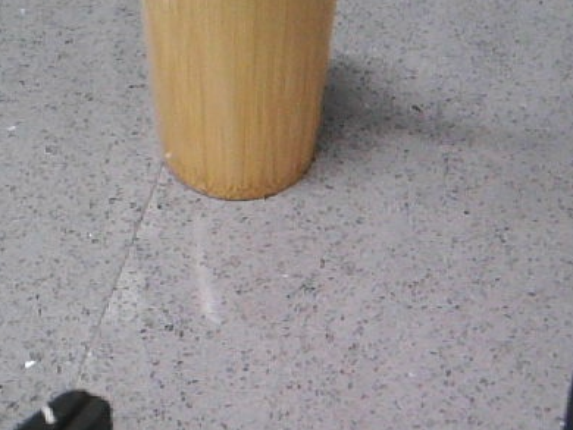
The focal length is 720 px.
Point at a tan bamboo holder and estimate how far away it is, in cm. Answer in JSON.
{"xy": [238, 13], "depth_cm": 26.6}
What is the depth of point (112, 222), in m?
0.342
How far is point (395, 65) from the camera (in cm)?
42.6
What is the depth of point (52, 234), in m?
0.335
